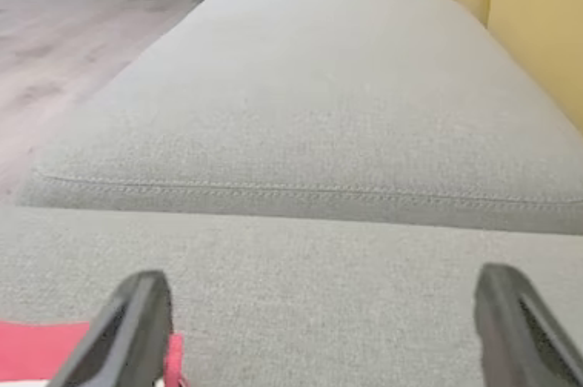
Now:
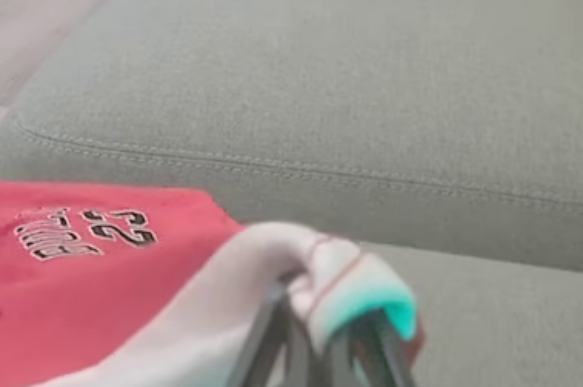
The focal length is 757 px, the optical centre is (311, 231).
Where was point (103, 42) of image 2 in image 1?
[102, 113]
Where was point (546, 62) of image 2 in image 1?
[457, 109]
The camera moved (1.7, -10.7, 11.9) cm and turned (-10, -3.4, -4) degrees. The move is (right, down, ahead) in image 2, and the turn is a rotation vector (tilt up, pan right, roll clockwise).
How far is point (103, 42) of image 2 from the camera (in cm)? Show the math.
Same point in image 1: (102, 113)
Lens distortion: small
Corrected for the turn = (102, 113) rotated by (10, 3.4, 4) degrees = (155, -38)
Parallax in y = -38 - 42 = -80 px
Pixels from centre = -38 - 231 = -269 px
Depth = (focal length * move down - pixels from centre * move ahead) / parallax = (757 * (-10.7) - (-269) * 11.9) / (-80) = (-8099.9 - (-3201.1)) / (-80) = -4898.8 / (-80) = 61.2 cm
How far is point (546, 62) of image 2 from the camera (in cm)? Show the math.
Same point in image 1: (457, 109)
Lens distortion: small
Corrected for the turn = (457, 109) rotated by (10, 3.4, 4) degrees = (525, -22)
Parallax in y = -22 - 62 = -84 px
Pixels from centre = -22 - 231 = -253 px
Depth = (focal length * move down - pixels from centre * move ahead) / parallax = (757 * (-10.7) - (-253) * 11.9) / (-84) = (-8099.9 - (-3010.7)) / (-84) = -5089.2 / (-84) = 60.6 cm
